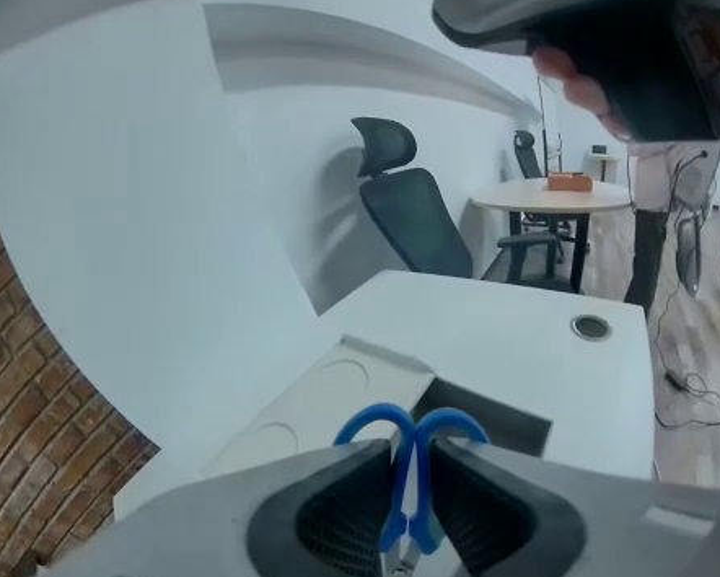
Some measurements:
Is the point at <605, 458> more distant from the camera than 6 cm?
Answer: yes
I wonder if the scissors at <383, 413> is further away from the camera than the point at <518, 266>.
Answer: no
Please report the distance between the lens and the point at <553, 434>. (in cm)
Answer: 17.8 cm
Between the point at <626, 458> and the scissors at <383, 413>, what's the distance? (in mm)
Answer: 262 mm
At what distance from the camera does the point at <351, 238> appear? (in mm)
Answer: 893 mm
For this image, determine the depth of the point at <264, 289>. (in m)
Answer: 0.501 m
